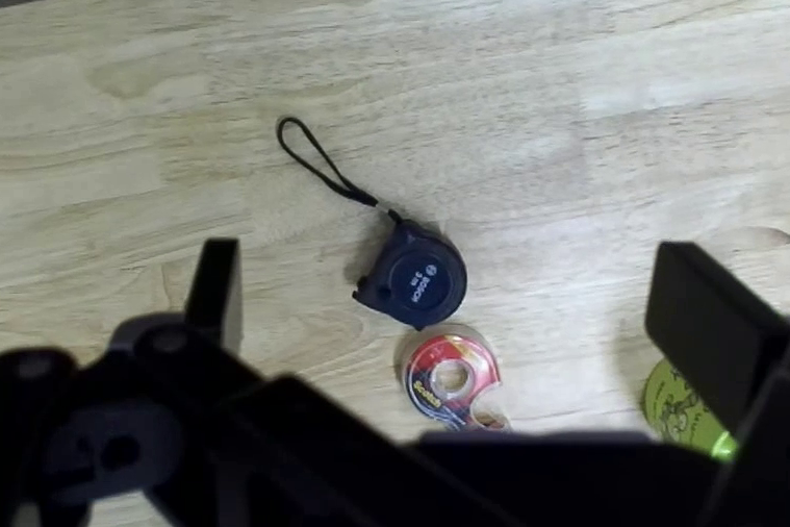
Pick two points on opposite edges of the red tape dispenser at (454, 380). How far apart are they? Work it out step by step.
Physical size ≈ 6.2 cm
Edge pixels: (406, 389), (498, 372)
Size in the image = sqrt((498 - 406)^2 + (389 - 372)^2) = 94 px
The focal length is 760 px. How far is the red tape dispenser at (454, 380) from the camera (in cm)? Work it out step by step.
Distance from the camera = focal length * physical size / size in the image = 760 * 6.2 / 94 = 50.1 cm
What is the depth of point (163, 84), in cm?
51.0
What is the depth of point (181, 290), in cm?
53.3
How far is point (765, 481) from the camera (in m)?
0.08
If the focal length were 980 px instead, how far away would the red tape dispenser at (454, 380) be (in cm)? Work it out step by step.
Distance from the camera = focal length * physical size / size in the image = 980 * 6.2 / 94 = 64.6 cm
